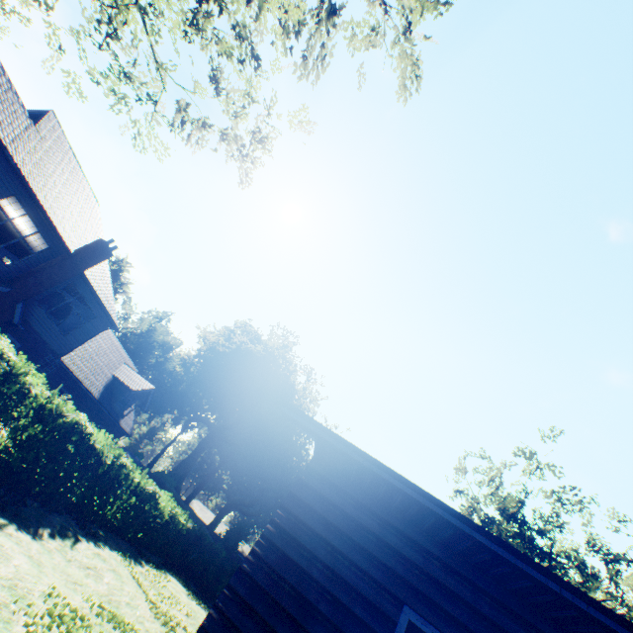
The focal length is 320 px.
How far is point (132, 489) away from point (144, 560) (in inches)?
152

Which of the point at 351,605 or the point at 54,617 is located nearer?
the point at 351,605

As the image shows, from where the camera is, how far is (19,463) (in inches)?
365

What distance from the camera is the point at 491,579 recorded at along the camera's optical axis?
4.39m

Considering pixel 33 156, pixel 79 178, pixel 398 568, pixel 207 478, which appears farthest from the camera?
pixel 207 478

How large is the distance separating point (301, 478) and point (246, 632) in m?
1.92

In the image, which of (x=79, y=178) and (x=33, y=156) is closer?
(x=33, y=156)

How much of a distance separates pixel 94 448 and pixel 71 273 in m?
10.2

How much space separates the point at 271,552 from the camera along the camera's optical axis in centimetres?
455

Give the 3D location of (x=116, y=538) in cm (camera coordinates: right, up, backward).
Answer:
(-882, -978, -1395)

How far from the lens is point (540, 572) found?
3467 millimetres

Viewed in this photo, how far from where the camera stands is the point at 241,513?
65.1 metres

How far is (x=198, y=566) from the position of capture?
21.8 m

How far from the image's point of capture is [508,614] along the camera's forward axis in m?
4.14

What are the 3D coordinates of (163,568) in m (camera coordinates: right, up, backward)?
(-8.14, -13.41, -16.86)

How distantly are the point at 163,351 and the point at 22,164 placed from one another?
191 feet

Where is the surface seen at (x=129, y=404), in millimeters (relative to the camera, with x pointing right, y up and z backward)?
(-14888, -6953, -25141)

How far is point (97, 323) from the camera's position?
786 inches

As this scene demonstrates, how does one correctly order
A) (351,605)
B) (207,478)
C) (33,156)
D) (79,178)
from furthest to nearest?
(207,478) > (79,178) > (33,156) > (351,605)

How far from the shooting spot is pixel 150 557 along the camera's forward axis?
54.3 ft

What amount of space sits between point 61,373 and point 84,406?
357 centimetres

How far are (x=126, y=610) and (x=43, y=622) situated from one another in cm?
434

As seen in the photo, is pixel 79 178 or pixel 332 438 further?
pixel 79 178
